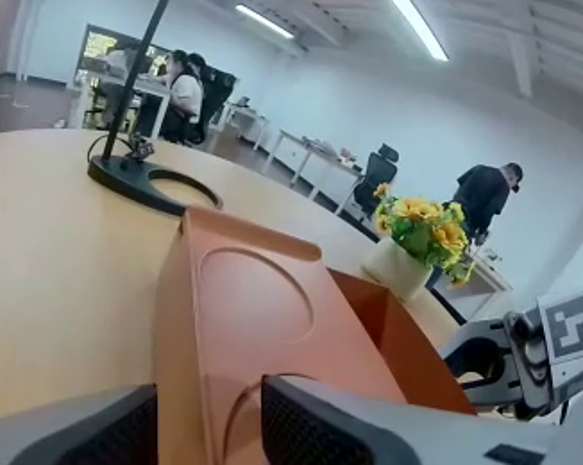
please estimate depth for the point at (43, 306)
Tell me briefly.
About 13.1 centimeters.
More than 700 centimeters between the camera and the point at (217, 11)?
no
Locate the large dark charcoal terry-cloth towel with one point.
I don't see the large dark charcoal terry-cloth towel anywhere in the frame.
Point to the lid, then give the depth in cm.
(244, 306), 14.4 centimeters
